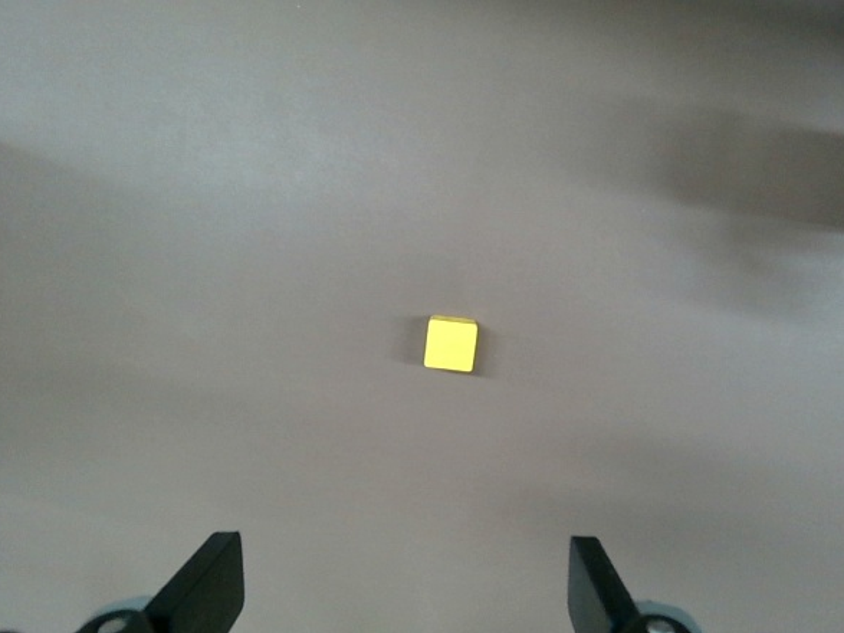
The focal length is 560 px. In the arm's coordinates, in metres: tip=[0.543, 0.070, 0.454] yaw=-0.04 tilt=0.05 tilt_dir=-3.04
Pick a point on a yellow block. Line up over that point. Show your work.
Yellow block: pixel (449, 345)
Spot straight below the gripper: (452, 355)
Offset right in the image ≈ -0.004 m
Offset up in the image ≈ 0.010 m
Image right, in the arm's axes = (cos(yaw), sin(yaw)) = (cos(-0.04), sin(-0.04)) = (0.999, -0.040)
Image up, in the arm's axes = (-sin(yaw), cos(yaw)) = (0.040, 0.999)
Move = offset right · image right + offset up · image up = -0.004 · (0.999, -0.040) + 0.010 · (0.040, 0.999) = (-0.004, 0.010) m
New position = tip + move = (0.543, 0.070) + (-0.004, 0.010) = (0.539, 0.080) m
Distance to move = √((-0.004)² + 0.010²) = 0.011 m
Lined up to begin with (within 0.02 m)? 0.011 < 0.02, so yes
